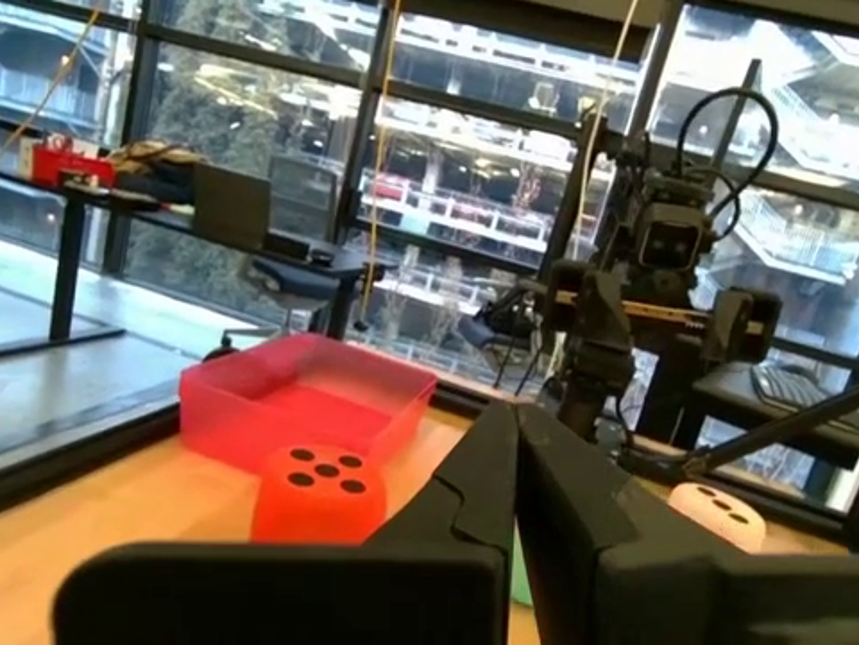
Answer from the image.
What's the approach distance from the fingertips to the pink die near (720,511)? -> 30 cm
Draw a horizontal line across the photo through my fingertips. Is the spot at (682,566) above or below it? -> Below
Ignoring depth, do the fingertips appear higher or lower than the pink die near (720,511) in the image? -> Higher
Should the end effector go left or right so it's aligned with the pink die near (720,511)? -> Right
